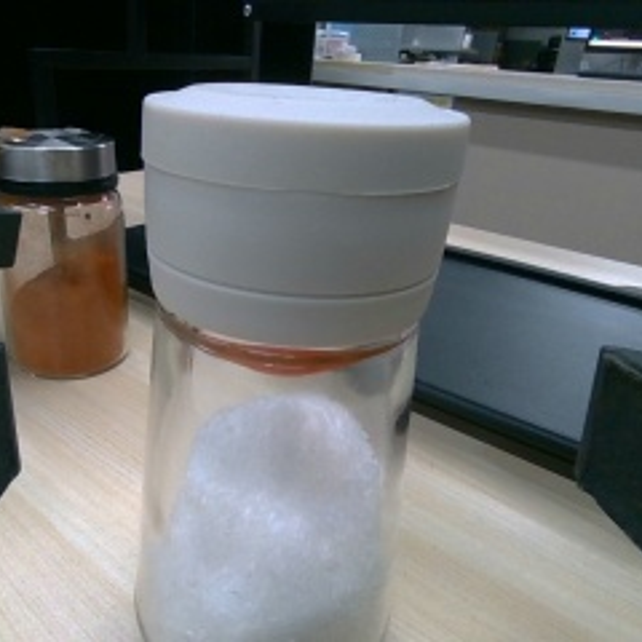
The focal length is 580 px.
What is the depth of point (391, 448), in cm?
11.6
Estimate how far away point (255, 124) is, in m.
0.082
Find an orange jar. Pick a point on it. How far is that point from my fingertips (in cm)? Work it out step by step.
Where the fingertips would meet: pixel (286, 355), depth ≈ 11.2 cm
Orange jar: pixel (65, 252), depth ≈ 25.8 cm
Ahead = object depth − fingertip depth = 25.8 − 11.2 = 14.6 cm
Right of the fingertips ≈ -8.6 cm
Down from the fingertips ≈ -3.7 cm
Distance = √(ahead² + right² + down²) = √(14.6² + (-8.6)² + (-3.7)²) = 17.3 cm
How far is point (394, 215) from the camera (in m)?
0.088
